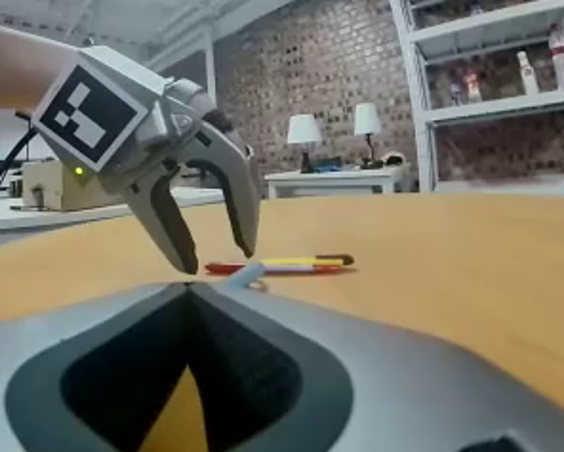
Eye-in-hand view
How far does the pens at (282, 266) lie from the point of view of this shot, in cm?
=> 32.2 centimetres or so.
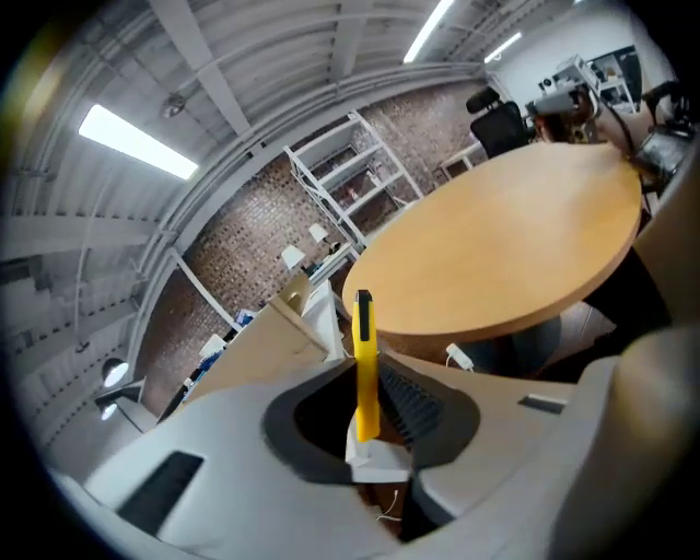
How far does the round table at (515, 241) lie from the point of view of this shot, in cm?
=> 20.3 centimetres or so.
